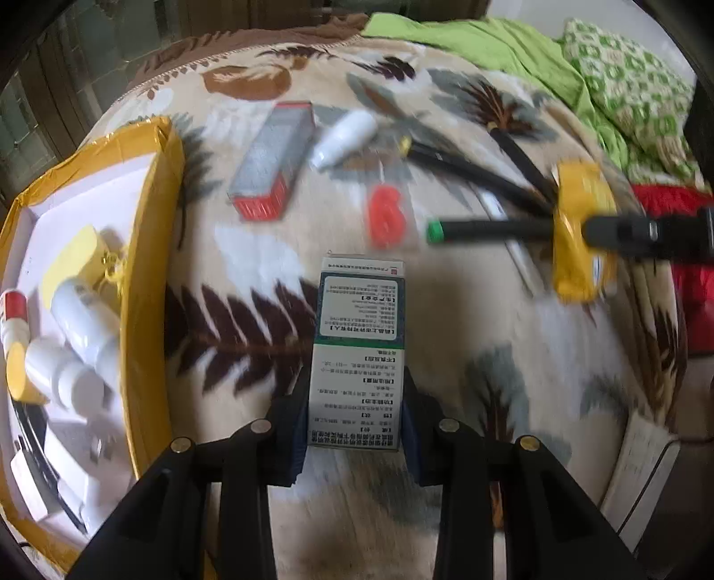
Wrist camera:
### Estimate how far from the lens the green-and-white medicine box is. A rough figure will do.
97 millimetres.

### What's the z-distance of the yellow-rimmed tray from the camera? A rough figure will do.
115 millimetres.

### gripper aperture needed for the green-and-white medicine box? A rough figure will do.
33 millimetres.

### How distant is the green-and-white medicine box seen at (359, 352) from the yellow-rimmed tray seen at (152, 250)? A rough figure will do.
119 millimetres.

